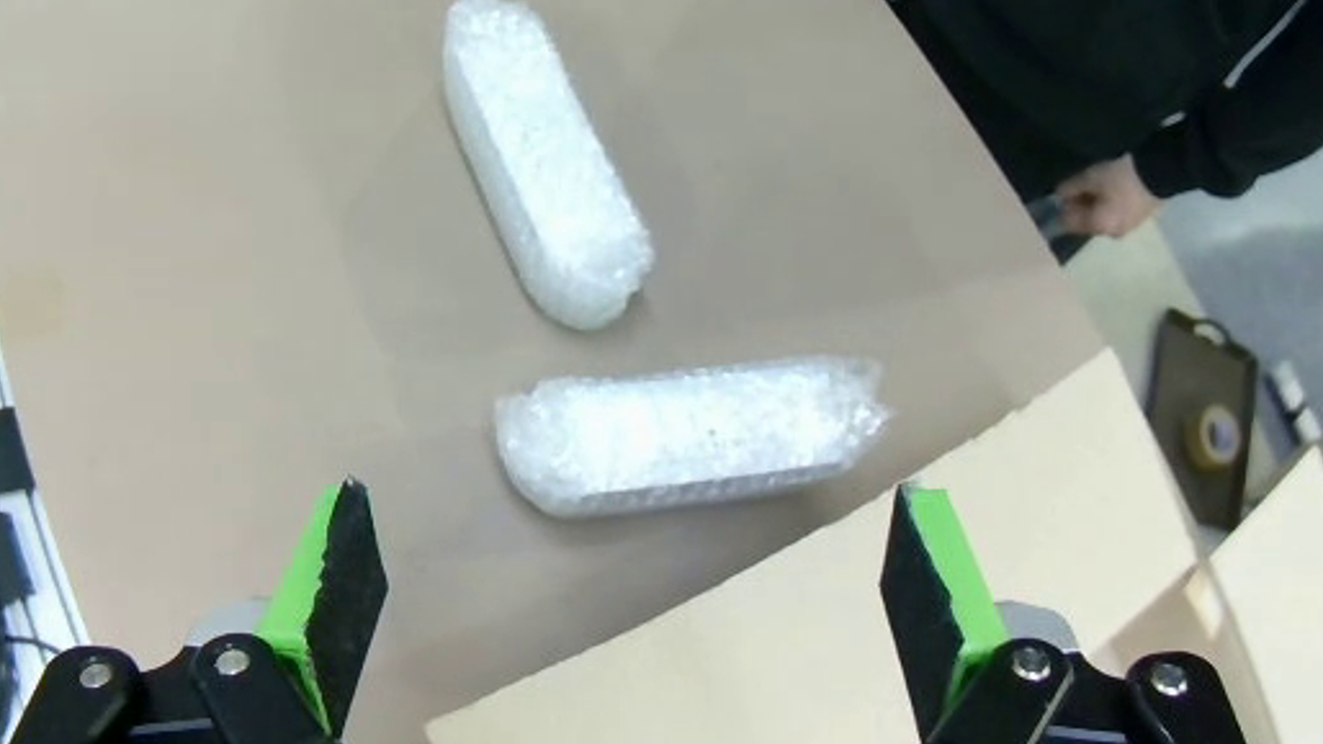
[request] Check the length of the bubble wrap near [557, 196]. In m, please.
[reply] Around 0.178 m long.
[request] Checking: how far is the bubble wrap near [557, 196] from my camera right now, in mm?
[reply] 435 mm, roughly.
